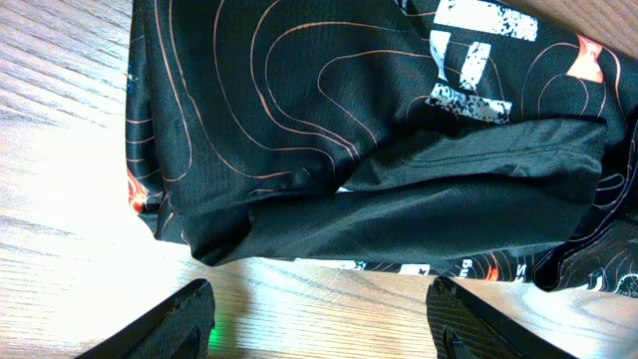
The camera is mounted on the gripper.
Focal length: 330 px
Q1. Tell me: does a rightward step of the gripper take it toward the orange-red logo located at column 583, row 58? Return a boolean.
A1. True

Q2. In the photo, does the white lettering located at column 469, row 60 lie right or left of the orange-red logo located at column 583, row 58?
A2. left

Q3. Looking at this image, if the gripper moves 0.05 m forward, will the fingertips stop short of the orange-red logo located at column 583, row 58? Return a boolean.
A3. True

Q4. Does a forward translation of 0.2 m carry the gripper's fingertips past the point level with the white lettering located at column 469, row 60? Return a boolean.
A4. True

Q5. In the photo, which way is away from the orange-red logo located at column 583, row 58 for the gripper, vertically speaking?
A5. down

